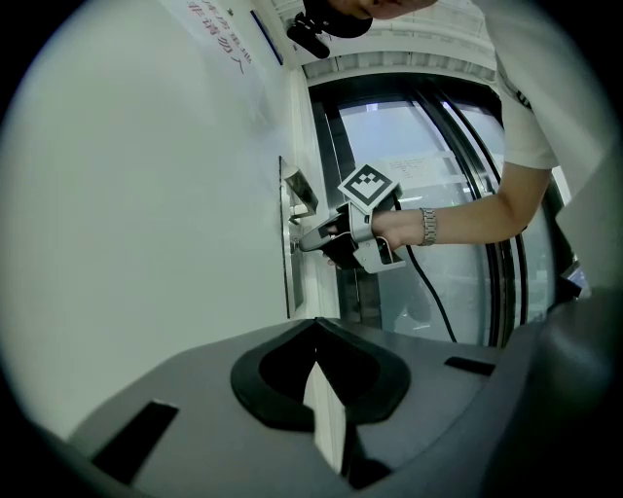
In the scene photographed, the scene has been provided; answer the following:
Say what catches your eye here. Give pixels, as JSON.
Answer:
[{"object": "white door", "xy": [147, 195]}, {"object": "black cable", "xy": [434, 295]}]

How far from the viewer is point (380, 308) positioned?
668 mm

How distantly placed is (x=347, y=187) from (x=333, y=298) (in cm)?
28.7

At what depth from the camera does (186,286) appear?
0.091 m

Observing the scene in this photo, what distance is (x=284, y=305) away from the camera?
22.7cm

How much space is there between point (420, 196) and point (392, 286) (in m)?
0.495

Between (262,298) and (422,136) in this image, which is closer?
(262,298)

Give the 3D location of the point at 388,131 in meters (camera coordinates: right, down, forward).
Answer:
(0.496, -0.752, 0.740)

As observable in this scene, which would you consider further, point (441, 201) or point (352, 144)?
point (352, 144)

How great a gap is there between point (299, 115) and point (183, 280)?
605 mm

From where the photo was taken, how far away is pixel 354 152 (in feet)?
2.607

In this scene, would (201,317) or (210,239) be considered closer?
(201,317)

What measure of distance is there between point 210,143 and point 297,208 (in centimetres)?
17.3

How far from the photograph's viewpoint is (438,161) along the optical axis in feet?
2.055

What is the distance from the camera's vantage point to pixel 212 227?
0.125 metres

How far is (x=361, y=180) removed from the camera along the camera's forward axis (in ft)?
0.634

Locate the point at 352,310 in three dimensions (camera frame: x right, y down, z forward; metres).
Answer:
(0.177, 0.275, 0.600)

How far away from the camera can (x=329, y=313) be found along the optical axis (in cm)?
35.7
